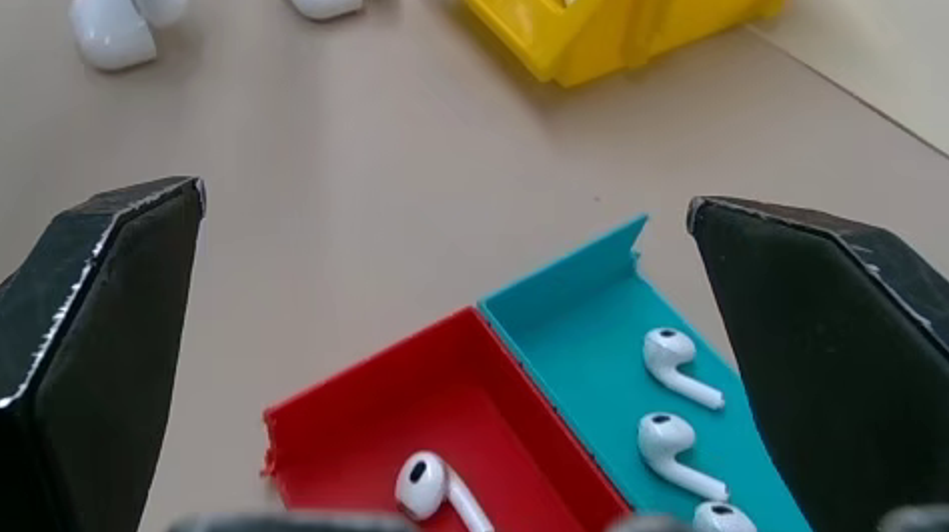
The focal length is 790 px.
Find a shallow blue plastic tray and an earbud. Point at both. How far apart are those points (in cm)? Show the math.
Shallow blue plastic tray: pixel (575, 321), depth: about 26.8 cm
Earbud: pixel (669, 349), depth: about 25.1 cm
Gap across the image: about 2.7 cm
Depth gap = 26.8 - 25.1 = 1.7 cm
Total distance = sqrt(gap across the image^2 + depth gap^2) = sqrt(2.7^2 + 1.7^2) = 3.2 cm
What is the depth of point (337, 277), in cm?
28.2
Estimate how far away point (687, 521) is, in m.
0.22
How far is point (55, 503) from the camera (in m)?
0.06
